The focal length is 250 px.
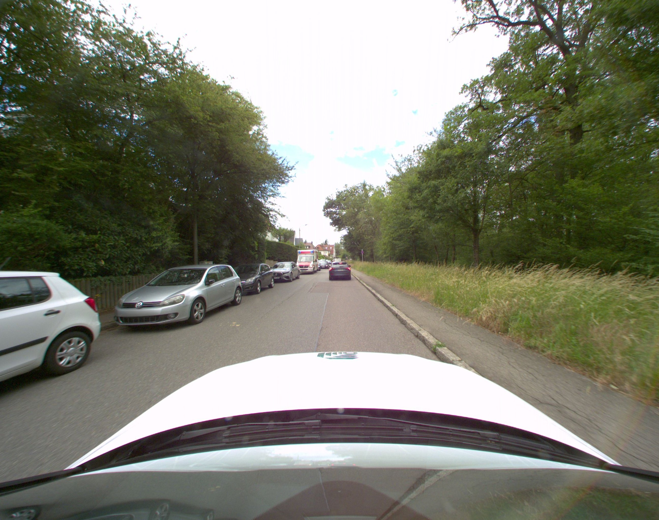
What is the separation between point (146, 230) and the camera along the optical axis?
8.88 m

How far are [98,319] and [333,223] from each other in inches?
2137

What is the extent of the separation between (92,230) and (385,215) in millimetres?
26248

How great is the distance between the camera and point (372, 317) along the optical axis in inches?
257

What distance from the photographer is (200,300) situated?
6.32 meters

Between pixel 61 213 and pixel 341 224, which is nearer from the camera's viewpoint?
pixel 61 213

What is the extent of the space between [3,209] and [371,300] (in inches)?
416

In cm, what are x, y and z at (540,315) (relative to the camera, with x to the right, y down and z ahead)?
(354, 96, 422)

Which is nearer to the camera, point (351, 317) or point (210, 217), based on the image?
point (351, 317)

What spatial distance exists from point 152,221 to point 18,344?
722 cm

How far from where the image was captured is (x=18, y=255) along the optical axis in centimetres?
554

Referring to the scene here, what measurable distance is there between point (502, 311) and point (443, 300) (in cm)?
254

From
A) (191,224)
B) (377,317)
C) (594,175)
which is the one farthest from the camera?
(191,224)

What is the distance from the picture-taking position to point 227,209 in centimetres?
1392

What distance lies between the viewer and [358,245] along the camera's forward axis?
57.3 m

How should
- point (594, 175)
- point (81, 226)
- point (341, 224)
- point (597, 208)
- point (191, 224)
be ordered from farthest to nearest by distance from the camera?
1. point (341, 224)
2. point (191, 224)
3. point (594, 175)
4. point (597, 208)
5. point (81, 226)

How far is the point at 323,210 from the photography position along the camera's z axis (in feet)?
194

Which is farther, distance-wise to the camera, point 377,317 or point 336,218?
point 336,218

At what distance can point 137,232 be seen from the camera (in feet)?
28.0

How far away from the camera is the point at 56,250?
633cm

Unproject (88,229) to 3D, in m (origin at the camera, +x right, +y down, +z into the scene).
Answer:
(-7.45, -0.87, 7.46)

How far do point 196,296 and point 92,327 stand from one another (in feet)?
7.62

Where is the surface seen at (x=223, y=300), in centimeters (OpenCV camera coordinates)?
(-340, 127, 757)
